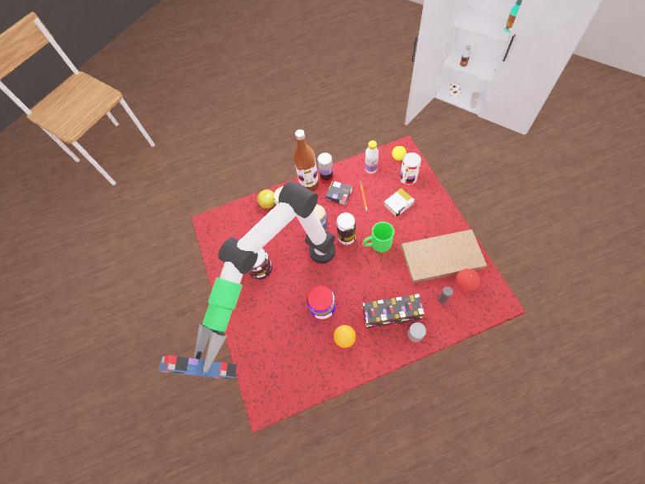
**Order the can at (410, 168) and the box at (392, 311) by distance to the camera: which is closest?**
The box.

**Depth estimate for the jar at (346, 228), please.**
1.32 meters.

**Range to the surface at (398, 305)?**
1.25 meters.

**From this vantage point, how far off is the surface at (413, 269)?**
1.35 meters.

**Is the distance from the camera to the surface at (401, 316) smaller than the distance from the camera to the surface at (313, 203)? Write 1 for yes and 0 for no.**
0

**Where along the depth axis is the surface at (241, 261), counting from the camera?**
1.01 meters.

**Camera-to-surface at (368, 118) range?**
2.74 meters.

